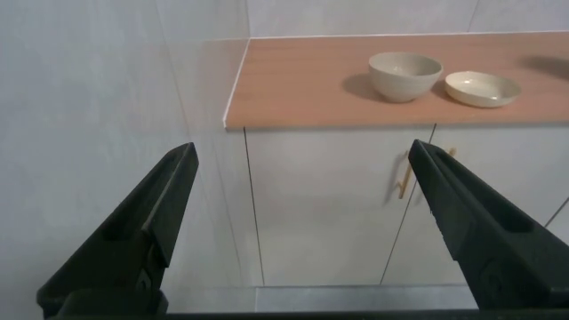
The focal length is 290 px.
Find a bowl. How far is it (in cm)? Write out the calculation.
Location: (396, 83)
Opposite edges: (371, 77), (437, 77)
Apparent span = 437 - 371 = 66 px
Actual span: about 11.9 cm
Distance from the camera = focal length * actual span / apparent span = 290 * 11.9 / 66 = 52.3 cm
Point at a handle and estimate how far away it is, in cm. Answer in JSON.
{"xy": [402, 185], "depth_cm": 65.4}
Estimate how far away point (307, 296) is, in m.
1.024
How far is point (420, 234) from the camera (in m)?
0.798
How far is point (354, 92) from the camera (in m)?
0.612
